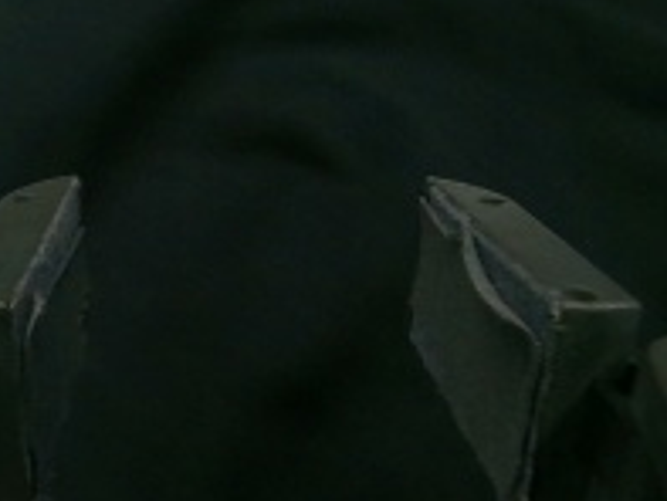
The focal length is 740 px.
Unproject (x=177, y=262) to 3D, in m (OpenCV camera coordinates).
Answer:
(-0.044, 0.003, 0.204)

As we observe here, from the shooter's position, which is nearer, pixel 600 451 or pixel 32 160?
pixel 600 451

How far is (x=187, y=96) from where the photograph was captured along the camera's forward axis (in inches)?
9.87

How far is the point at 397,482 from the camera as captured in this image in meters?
0.17

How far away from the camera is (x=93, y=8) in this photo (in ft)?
0.94

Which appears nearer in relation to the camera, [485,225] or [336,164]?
[485,225]

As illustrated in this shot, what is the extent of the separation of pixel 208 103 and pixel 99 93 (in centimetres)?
4.0

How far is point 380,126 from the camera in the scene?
24.0 cm

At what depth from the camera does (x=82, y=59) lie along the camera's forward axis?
0.27m

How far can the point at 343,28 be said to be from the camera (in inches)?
10.81

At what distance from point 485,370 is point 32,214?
0.203 ft

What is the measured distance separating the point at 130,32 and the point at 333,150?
0.342 ft

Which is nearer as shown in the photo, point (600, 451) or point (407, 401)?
point (600, 451)

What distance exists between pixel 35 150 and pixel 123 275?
0.212ft

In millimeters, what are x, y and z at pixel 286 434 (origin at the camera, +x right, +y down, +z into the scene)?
(-12, 44, 173)

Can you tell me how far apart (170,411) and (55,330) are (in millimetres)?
98

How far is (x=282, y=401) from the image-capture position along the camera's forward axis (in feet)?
0.59

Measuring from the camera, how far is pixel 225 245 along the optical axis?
20.8 cm

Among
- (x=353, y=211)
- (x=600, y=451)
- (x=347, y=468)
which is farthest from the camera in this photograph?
(x=353, y=211)

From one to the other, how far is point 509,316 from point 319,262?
0.12 m

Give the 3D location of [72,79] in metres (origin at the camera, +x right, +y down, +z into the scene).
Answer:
(-0.095, -0.063, 0.256)

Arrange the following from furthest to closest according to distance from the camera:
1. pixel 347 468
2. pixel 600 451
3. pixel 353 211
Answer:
pixel 353 211 → pixel 347 468 → pixel 600 451

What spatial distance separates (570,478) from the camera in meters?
0.09
